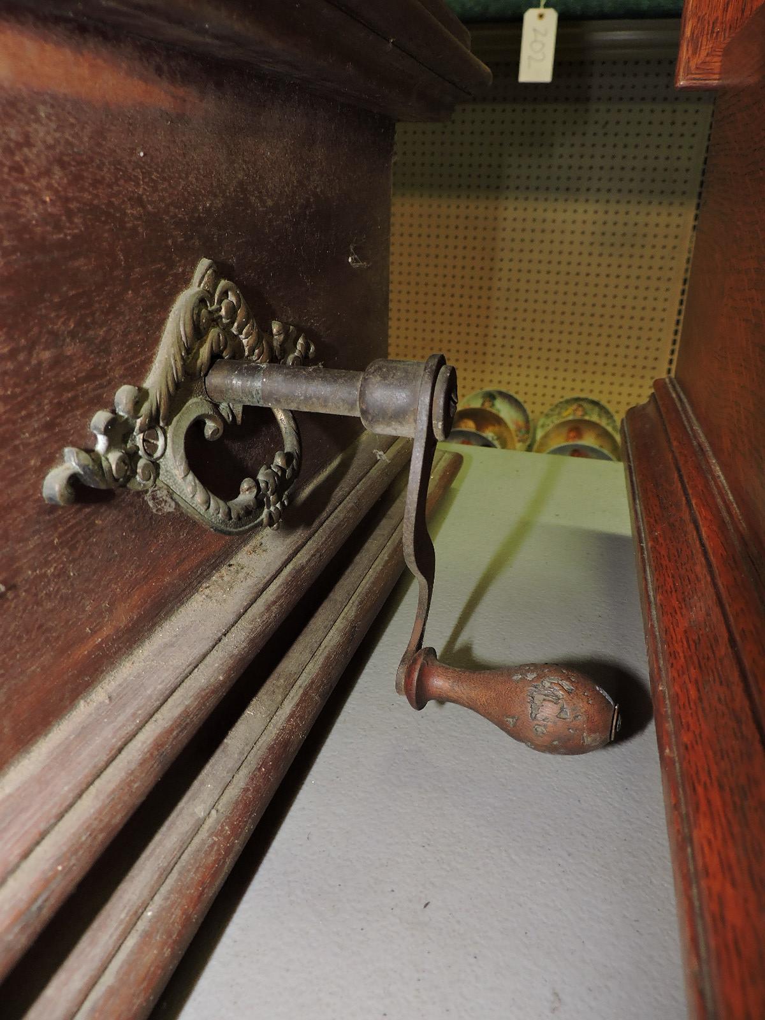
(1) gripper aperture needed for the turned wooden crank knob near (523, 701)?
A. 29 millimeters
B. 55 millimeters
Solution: A. 29 millimeters
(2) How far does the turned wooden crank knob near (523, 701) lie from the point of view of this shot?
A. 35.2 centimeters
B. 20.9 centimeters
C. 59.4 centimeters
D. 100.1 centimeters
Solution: A. 35.2 centimeters
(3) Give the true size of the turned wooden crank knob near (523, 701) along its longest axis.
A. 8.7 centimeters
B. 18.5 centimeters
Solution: A. 8.7 centimeters
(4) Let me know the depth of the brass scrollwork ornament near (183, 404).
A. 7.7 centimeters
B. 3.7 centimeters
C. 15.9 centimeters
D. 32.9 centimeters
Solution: D. 32.9 centimeters
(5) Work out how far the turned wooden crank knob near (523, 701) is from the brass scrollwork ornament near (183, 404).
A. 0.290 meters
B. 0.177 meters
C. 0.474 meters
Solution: B. 0.177 meters
